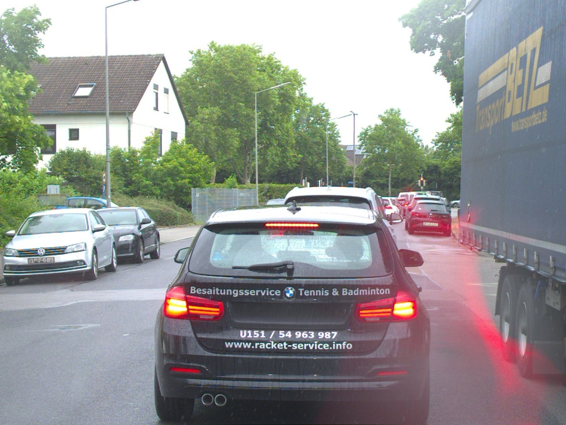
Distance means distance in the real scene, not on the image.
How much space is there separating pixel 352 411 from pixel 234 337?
804 millimetres

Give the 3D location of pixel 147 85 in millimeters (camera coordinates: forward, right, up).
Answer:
(71586, -8000, 7465)

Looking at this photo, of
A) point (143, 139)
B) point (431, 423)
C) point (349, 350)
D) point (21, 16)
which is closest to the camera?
point (349, 350)

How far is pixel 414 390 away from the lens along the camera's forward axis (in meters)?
7.03

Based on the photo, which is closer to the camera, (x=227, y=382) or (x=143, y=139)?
(x=227, y=382)

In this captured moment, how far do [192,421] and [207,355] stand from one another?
0.39m

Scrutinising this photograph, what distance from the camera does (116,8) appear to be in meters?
44.3

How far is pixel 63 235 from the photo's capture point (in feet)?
76.6

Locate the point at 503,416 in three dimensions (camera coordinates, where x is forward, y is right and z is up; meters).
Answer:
(8.51, 1.55, -1.42)

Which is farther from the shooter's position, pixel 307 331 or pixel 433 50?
pixel 433 50

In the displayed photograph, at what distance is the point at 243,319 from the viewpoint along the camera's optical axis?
6.99 metres

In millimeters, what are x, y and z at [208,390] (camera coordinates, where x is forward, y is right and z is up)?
(7028, -434, -1020)

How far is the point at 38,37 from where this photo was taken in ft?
129

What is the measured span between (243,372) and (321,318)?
1.80ft

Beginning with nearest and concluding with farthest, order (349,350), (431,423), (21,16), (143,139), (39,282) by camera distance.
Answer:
(349,350) < (431,423) < (39,282) < (21,16) < (143,139)

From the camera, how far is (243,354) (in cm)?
702

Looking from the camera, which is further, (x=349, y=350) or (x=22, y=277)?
(x=22, y=277)

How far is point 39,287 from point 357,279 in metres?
15.3

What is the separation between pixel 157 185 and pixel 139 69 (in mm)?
11844

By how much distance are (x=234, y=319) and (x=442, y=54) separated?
34808 millimetres

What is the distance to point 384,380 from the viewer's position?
6943 mm

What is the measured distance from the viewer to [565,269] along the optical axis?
825 centimetres

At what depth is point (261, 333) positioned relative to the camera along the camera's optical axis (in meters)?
7.02
